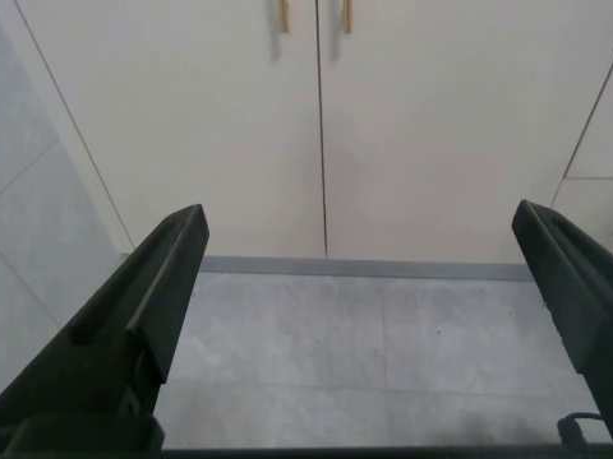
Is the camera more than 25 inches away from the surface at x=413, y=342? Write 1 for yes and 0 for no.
1
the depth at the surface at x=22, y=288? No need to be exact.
26 inches, roughly.
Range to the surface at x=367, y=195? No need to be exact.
The surface at x=367, y=195 sits about 30 inches away.
